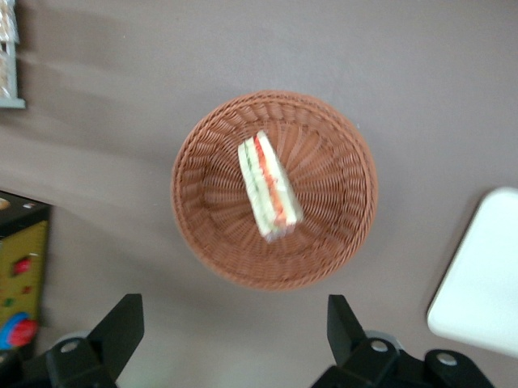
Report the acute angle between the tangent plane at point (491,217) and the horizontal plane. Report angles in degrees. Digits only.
3
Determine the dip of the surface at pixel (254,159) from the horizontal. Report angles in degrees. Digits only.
51
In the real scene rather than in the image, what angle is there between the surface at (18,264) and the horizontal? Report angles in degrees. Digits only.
89
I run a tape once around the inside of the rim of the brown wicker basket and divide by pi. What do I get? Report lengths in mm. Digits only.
275
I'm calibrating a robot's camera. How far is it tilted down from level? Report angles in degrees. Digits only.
76
